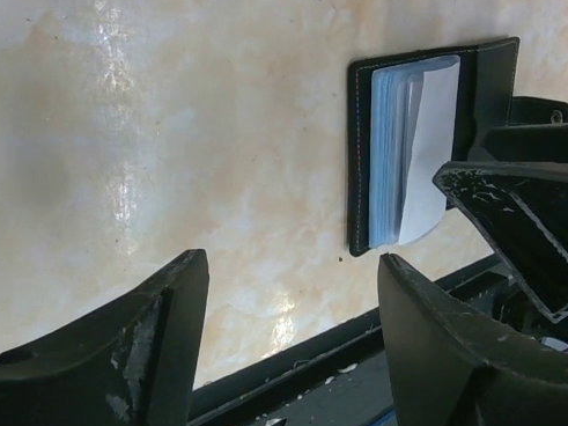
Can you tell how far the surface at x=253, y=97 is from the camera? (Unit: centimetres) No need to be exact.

Somewhere near 21 centimetres.

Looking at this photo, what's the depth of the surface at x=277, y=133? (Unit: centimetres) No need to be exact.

Somewhere near 22 centimetres.

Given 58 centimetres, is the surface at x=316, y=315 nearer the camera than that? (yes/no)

yes

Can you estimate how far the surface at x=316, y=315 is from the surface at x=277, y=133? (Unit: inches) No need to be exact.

Approximately 4 inches.

